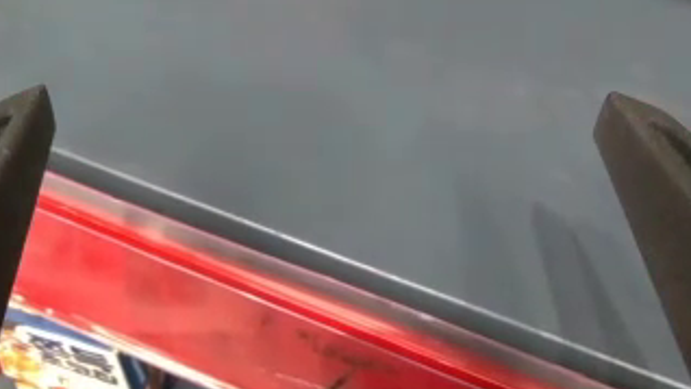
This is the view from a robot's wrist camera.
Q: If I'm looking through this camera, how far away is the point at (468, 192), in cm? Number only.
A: 17.1
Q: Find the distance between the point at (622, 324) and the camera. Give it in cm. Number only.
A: 15.6
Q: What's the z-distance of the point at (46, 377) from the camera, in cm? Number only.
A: 45.0
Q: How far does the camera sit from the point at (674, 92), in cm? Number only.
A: 19.6
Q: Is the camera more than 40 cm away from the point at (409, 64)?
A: no
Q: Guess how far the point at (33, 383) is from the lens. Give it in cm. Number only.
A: 46.8
